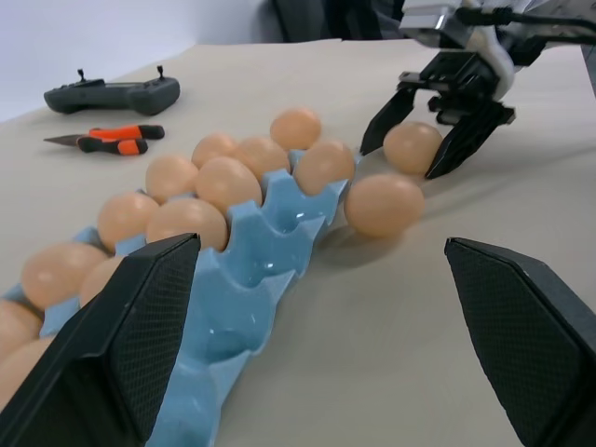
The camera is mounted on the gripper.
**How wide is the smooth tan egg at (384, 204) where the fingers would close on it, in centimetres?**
About 5.1 cm.

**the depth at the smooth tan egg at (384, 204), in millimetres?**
Roughly 233 mm.

